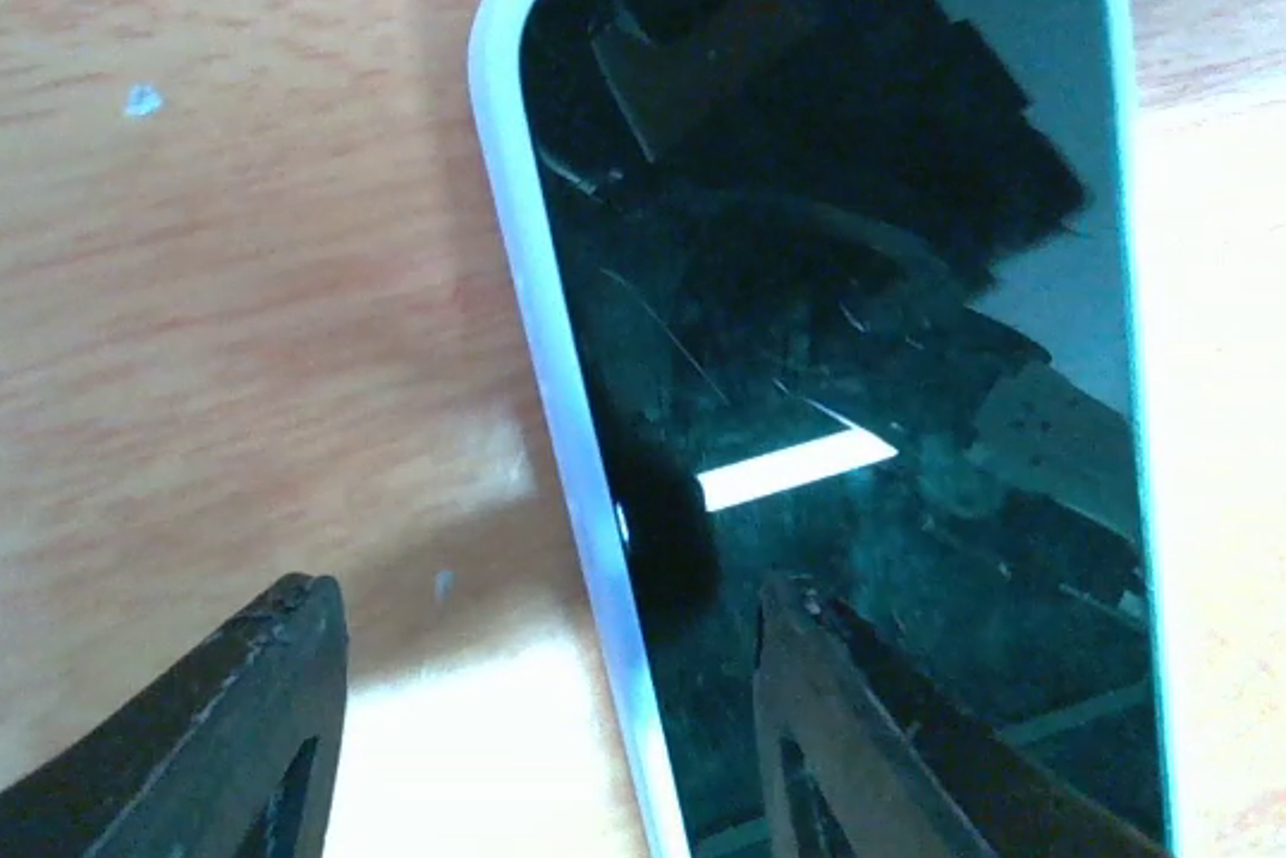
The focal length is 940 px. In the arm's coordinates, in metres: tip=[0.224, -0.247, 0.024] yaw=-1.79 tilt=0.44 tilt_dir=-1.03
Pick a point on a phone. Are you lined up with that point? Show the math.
Phone: at (804, 142)
Where the gripper would land: (509, 564)
Offset right in the image: about 0.029 m
Offset up in the image: about 0.048 m
Image right, in the arm's axes = (cos(yaw), sin(yaw)) = (cos(-1.79), sin(-1.79)) = (-0.217, -0.976)
Image up, in the arm's axes = (-sin(yaw), cos(yaw)) = (0.976, -0.217)
Move = offset right * image right + offset up * image up = 0.029 * (-0.217, -0.976) + 0.048 * (0.976, -0.217) = (0.041, -0.039) m
New position = tip + move = (0.224, -0.247) + (0.041, -0.039) = (0.265, -0.286) m
Distance to move = sqrt(0.041^2 + (-0.039)^2) = 0.057 m
Lined up (within 0.02 m)? 0.057 >= 0.02, so no
